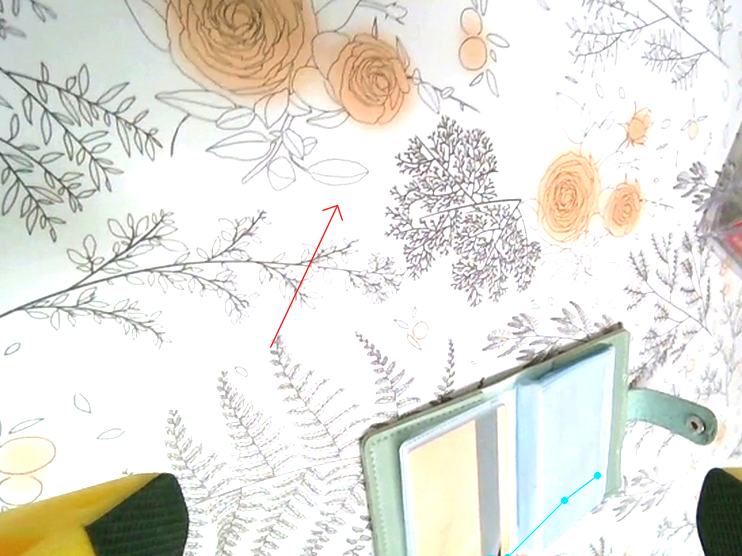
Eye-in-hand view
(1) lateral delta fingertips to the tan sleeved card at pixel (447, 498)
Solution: 0.5 centimeters right, more or less.
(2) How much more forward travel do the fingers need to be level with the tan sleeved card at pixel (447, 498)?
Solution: Around 9.7 centimeters forward.
